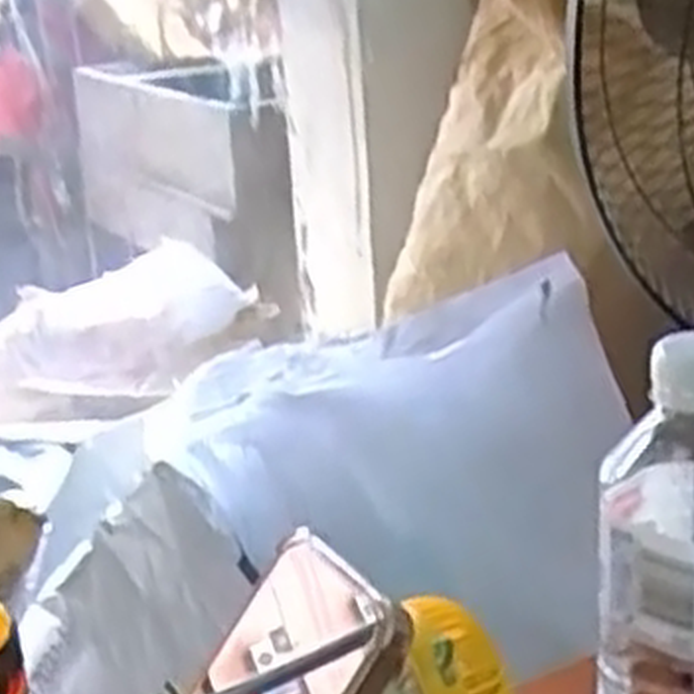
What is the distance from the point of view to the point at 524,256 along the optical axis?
1.155 metres

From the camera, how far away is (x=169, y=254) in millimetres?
1477

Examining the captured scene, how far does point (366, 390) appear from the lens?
3.507ft

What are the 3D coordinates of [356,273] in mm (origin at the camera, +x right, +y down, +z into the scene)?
(12, -102, 1773)

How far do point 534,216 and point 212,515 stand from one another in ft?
1.438

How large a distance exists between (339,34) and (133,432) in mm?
767

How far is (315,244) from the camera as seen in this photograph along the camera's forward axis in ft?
5.883

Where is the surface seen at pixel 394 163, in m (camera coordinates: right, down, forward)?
(0.061, -0.245, 1.706)

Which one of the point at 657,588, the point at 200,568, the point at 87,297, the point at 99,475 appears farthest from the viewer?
the point at 87,297

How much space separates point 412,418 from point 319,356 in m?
0.104

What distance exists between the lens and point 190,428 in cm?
99.4

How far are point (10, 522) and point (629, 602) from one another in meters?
0.486

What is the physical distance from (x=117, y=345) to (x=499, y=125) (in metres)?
0.526

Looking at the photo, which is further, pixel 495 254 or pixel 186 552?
pixel 495 254

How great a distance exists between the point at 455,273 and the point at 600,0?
0.541 meters

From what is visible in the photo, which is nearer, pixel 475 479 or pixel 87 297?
pixel 475 479

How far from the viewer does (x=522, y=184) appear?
1.171 m

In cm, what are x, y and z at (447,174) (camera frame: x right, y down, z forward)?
(9.6, -16.7, 125.0)

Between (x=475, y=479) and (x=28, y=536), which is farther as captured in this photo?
(x=475, y=479)

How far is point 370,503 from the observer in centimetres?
108.1

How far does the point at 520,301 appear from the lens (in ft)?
3.604

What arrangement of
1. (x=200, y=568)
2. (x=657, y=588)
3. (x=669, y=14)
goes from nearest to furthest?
1. (x=657, y=588)
2. (x=669, y=14)
3. (x=200, y=568)

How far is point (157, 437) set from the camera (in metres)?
0.997
